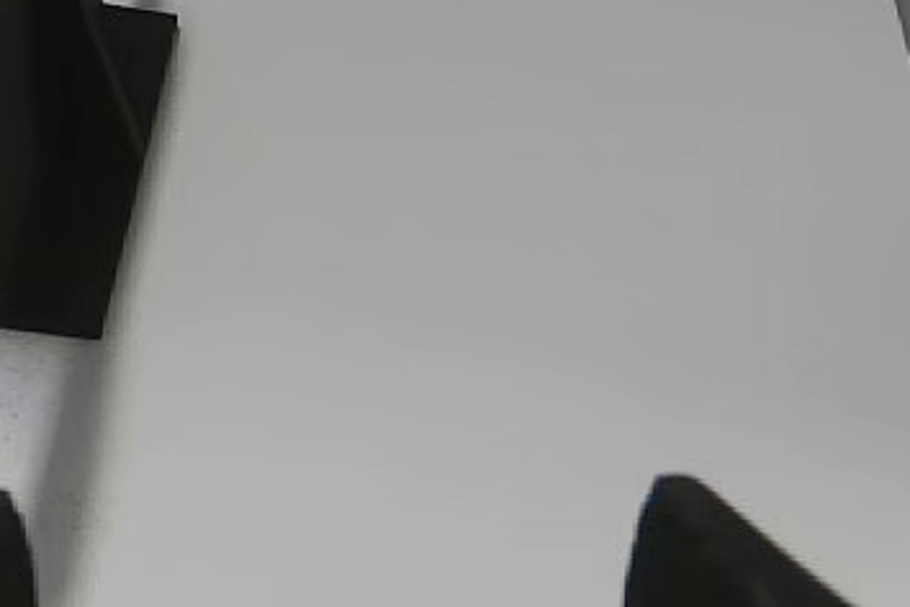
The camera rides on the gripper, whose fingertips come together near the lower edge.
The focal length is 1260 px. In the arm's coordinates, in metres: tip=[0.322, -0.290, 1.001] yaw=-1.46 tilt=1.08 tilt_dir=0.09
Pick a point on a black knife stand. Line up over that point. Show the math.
Black knife stand: at (26, 88)
Spot straight below the gripper: below the picture
Gap right in the picture ≈ -0.085 m
Gap up in the picture ≈ 0.247 m
Picture right, in the arm's axes = (cos(yaw), sin(yaw)) = (cos(-1.46), sin(-1.46)) = (0.111, -0.994)
Picture up, in the arm's axes = (-sin(yaw), cos(yaw)) = (0.994, 0.111)
Move = gap right × picture right + gap up × picture up = -0.085 × (0.111, -0.994) + 0.247 × (0.994, 0.111) = (0.236, 0.112) m
New position = tip + move = (0.322, -0.290) + (0.236, 0.112) = (0.558, -0.178) m
Length of the move = √(0.236² + 0.112²) = 0.261 m
Lined up already (within 0.02 m)? 0.261 ≥ 0.02, so no
